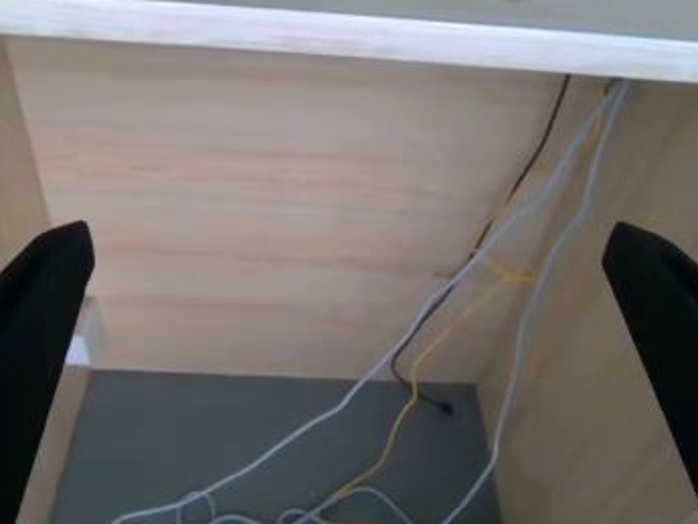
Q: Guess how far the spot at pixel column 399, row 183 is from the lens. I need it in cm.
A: Maybe 98.4 cm.
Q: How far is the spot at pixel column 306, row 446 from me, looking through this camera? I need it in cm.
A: Its depth is about 121.0 cm.
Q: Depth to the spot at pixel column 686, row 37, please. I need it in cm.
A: About 27.8 cm from the camera.
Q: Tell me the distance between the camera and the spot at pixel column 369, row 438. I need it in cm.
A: The spot at pixel column 369, row 438 sits about 123.1 cm away.
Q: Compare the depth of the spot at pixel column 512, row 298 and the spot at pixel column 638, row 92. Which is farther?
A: That would be the spot at pixel column 512, row 298.
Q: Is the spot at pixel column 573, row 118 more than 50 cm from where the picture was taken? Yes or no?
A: yes
